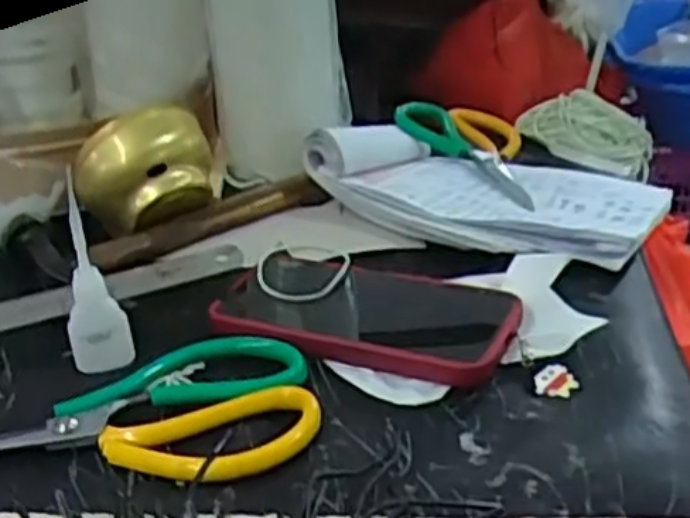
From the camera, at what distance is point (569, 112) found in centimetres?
76.4

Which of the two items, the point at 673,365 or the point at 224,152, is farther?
the point at 224,152

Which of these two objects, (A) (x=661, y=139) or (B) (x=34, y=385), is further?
(A) (x=661, y=139)

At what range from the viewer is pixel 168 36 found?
2.272ft

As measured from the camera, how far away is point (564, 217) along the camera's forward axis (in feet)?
2.01

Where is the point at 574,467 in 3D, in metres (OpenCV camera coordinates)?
(0.099, 0.090, 0.395)

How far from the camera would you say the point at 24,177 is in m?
0.60

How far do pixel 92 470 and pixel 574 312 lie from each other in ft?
0.86

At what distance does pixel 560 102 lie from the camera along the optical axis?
77.7cm

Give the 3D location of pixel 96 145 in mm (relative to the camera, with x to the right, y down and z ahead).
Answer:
(-165, -76, 599)

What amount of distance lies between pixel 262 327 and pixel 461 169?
0.25m

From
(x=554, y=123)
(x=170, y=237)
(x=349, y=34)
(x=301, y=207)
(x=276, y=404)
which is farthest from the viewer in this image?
(x=349, y=34)

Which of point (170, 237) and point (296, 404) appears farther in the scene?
point (170, 237)

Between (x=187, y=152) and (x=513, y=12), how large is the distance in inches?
57.48

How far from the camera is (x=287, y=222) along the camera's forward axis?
63.0cm

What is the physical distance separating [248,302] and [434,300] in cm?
11.5

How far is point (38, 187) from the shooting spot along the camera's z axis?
602 millimetres

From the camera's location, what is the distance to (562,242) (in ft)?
1.84

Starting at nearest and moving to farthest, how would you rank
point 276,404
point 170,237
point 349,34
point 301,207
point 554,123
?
point 276,404, point 170,237, point 301,207, point 554,123, point 349,34

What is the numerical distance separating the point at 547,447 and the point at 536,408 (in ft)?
0.12

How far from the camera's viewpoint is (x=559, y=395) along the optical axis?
1.491 ft

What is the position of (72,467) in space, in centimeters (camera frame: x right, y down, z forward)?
(-12.9, 9.9, 42.4)

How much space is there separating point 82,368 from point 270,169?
0.31 m
